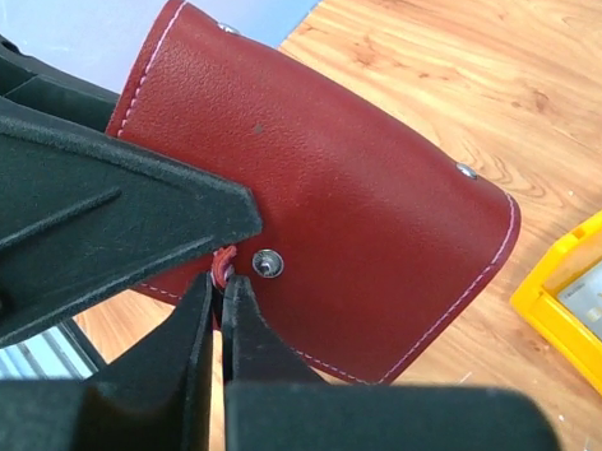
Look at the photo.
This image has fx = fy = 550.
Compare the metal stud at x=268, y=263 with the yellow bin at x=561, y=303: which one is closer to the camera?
the metal stud
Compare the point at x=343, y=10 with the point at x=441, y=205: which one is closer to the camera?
the point at x=441, y=205
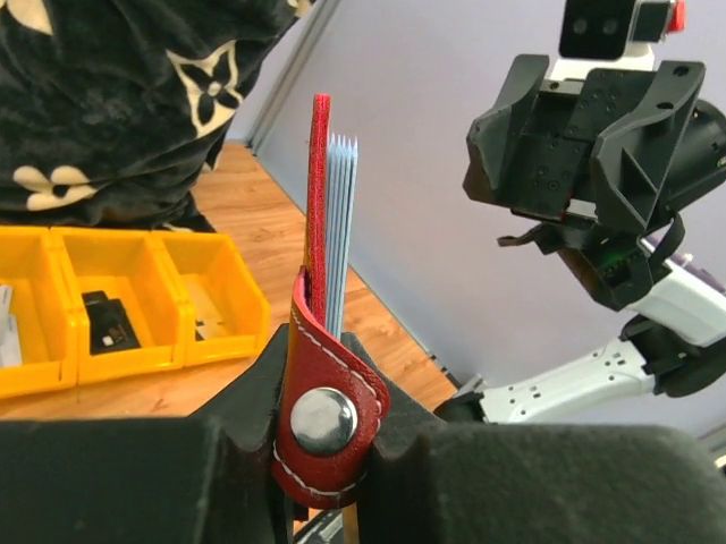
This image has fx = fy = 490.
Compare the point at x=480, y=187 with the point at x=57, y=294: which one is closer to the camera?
the point at x=480, y=187
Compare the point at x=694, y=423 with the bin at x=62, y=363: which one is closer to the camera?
the bin at x=62, y=363
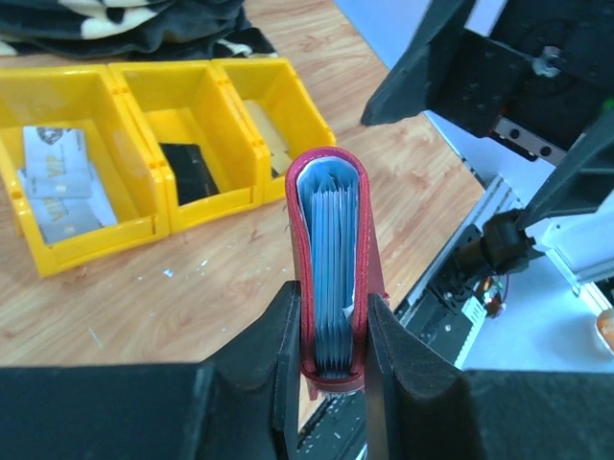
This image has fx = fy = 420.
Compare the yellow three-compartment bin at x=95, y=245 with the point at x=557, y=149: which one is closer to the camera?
the point at x=557, y=149
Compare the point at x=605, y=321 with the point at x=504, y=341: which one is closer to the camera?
the point at x=504, y=341
